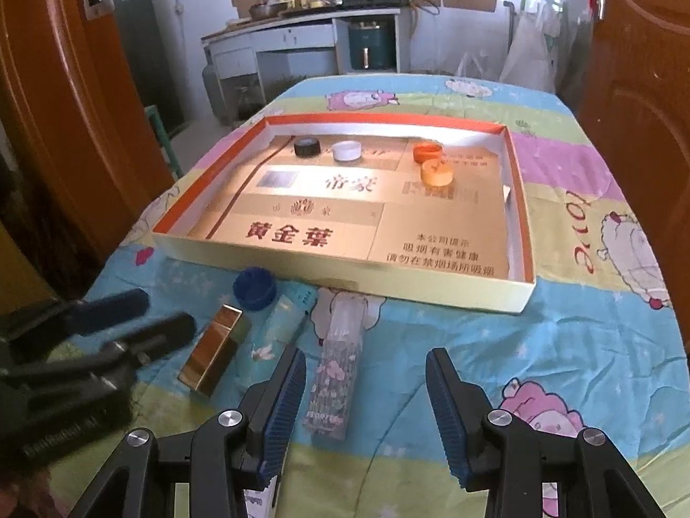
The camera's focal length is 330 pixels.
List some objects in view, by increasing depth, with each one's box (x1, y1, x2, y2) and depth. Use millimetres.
1. clear plastic pencil case: [304, 293, 367, 440]; 149 mm
2. brown box: [178, 305, 251, 397]; 183 mm
3. dark blue bottle cap: [233, 267, 277, 311]; 220 mm
4. shallow cardboard box: [153, 112, 535, 313]; 260 mm
5. orange bottle cap: [421, 159, 454, 187]; 273 mm
6. white bottle cap: [332, 140, 362, 162]; 316 mm
7. orange bottle cap: [413, 141, 443, 164]; 321 mm
8. black bottle cap: [294, 137, 321, 158]; 337 mm
9. white plastic bag: [500, 3, 561, 93]; 1062 mm

